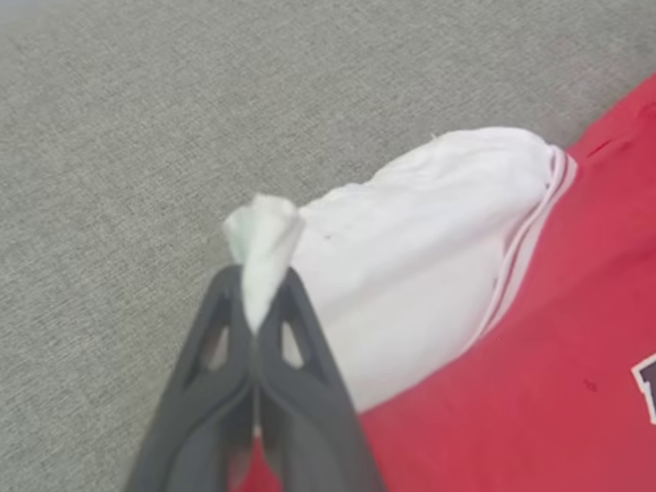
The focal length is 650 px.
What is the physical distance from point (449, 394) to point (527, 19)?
0.666 feet

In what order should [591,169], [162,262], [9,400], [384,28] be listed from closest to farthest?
[9,400], [162,262], [591,169], [384,28]

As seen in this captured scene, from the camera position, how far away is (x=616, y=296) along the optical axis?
0.249 metres

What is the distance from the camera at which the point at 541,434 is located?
0.219 m

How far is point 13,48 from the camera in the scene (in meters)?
0.301

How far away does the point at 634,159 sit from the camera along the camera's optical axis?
28.3 cm

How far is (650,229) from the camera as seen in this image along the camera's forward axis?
0.874 ft

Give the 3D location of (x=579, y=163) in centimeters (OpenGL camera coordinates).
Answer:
(10.5, 3.5, -27.6)

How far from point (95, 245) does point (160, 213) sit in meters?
0.027

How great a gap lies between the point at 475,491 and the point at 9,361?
6.19 inches

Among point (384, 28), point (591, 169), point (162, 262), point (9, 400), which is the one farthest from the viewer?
point (384, 28)

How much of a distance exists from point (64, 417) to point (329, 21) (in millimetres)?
219

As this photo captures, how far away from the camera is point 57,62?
0.294 meters

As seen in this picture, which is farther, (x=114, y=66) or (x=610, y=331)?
(x=114, y=66)

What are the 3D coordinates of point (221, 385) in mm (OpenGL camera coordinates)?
(-13, -17, -78)

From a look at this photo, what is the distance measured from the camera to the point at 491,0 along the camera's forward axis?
33.4 centimetres

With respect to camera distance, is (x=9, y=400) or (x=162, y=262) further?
(x=162, y=262)

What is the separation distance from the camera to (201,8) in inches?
12.67

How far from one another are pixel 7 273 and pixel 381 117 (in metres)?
0.164

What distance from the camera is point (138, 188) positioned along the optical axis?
0.829ft

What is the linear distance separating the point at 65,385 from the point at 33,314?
3.0cm

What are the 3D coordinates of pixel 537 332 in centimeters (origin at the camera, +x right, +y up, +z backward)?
(7.5, -3.1, -23.8)

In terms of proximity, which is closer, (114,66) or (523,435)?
(523,435)
